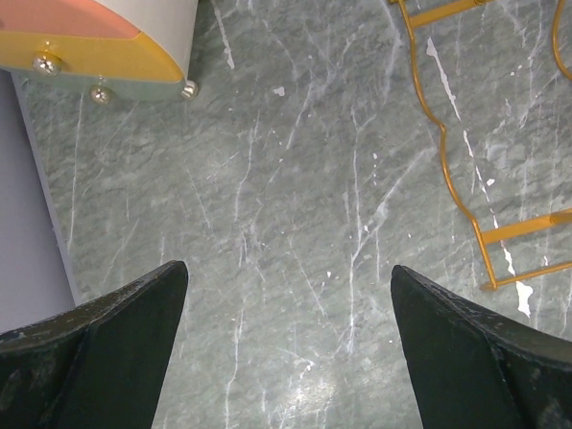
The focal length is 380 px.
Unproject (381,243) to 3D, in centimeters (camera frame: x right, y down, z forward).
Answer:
(10.8, 3.3, 42.5)

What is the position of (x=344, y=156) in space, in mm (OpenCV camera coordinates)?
(67, -66, 434)

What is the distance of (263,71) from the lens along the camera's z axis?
452mm

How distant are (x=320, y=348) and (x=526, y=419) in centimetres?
38.6

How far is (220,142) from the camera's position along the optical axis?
457 millimetres

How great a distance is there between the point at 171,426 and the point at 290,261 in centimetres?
25.3

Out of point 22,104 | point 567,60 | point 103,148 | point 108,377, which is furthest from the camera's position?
point 22,104

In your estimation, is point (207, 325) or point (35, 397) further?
point (207, 325)

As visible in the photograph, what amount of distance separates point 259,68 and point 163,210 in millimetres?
208

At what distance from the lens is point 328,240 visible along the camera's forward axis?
0.434m

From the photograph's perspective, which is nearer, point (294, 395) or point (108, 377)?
point (108, 377)

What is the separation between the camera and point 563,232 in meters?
0.397

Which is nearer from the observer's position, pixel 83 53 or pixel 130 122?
pixel 83 53

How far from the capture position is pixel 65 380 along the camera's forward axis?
71mm

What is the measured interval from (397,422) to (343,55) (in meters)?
0.426

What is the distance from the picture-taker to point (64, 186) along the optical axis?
486 millimetres

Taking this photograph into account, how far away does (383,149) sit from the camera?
428 millimetres

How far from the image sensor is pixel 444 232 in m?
0.415

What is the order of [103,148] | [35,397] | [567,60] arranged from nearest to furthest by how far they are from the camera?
[35,397]
[567,60]
[103,148]

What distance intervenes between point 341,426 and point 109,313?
0.410 metres

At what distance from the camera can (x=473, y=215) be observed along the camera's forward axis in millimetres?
411

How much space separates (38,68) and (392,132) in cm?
35.5

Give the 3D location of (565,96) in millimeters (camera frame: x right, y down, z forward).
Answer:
(303, -128, 402)
